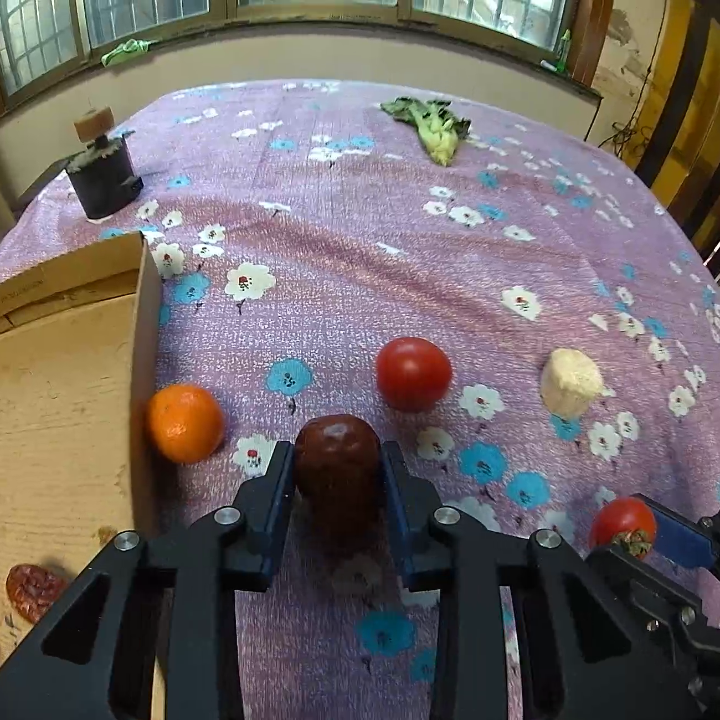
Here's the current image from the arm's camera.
Prompt: If the round orange mandarin at <185, 422> tows the round red tomato at <412, 374> behind it, which way is the pair heading in the image, right or left? Format: JSON
Response: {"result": "left"}

Prompt: To stop the round orange mandarin at <185, 422> from being pushed sideways into the round red tomato at <412, 374>, which side of the round orange mandarin at <185, 422> should a stopper go on, right or left, as the camera sees it? Format: JSON
Response: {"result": "right"}

